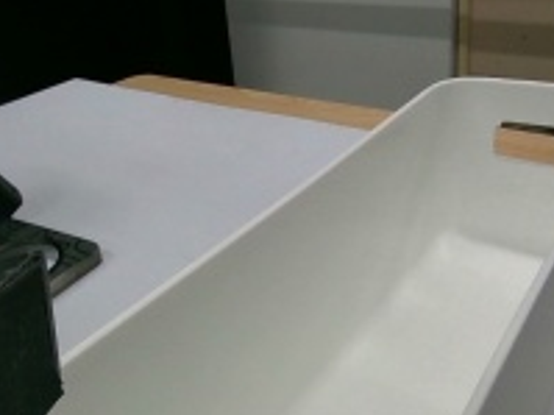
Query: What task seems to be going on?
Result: Possibly placing something in a container
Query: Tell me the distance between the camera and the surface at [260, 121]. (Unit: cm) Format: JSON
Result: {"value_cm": 56.8}
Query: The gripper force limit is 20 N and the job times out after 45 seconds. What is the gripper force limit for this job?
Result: The gripper force limit is 20 N.
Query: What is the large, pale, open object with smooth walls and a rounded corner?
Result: An open bin
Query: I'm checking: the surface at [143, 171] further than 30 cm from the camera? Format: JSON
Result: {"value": true}
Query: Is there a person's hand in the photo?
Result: No, there is no hand in view.
